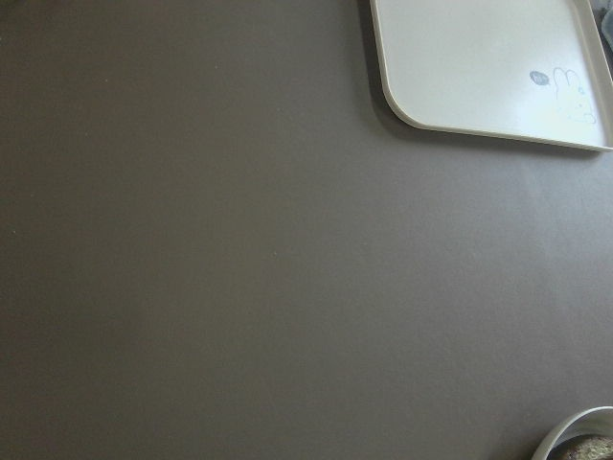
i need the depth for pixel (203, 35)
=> 323mm.
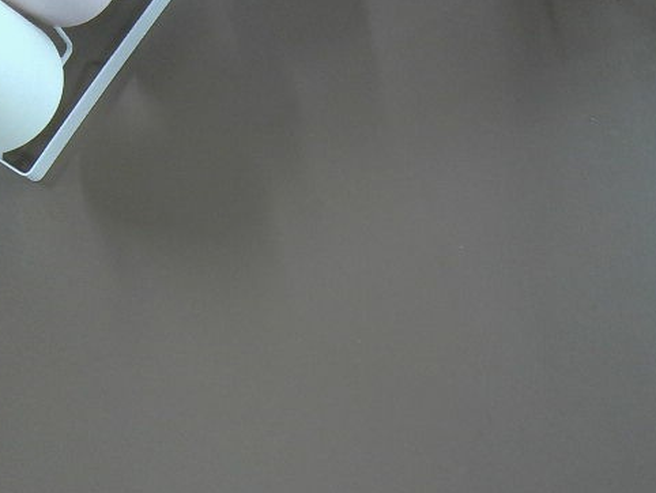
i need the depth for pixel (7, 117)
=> 347mm.
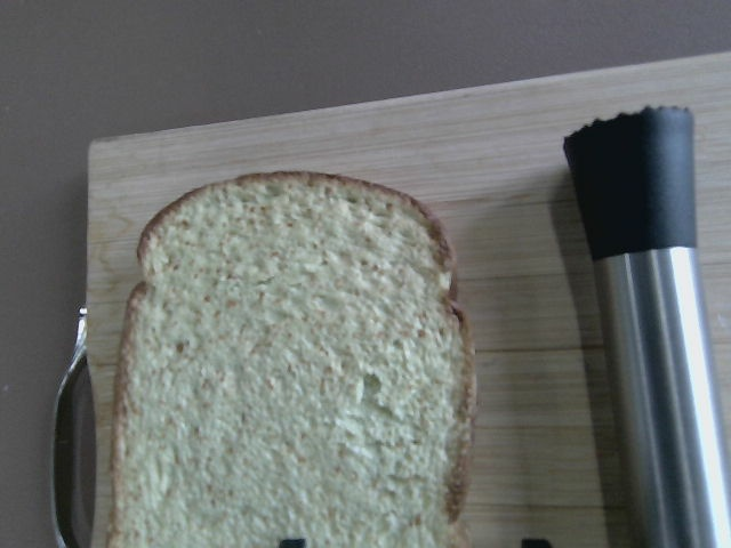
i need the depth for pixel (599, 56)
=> 181mm.
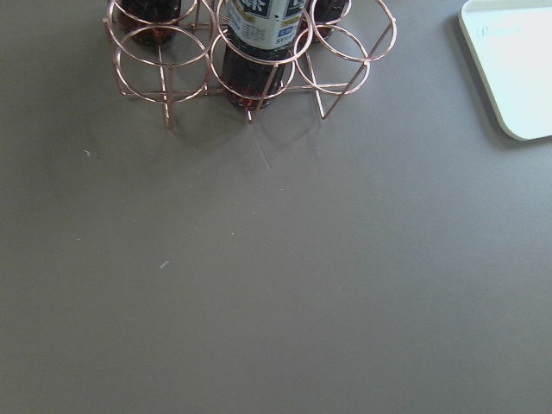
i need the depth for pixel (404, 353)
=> 427mm.
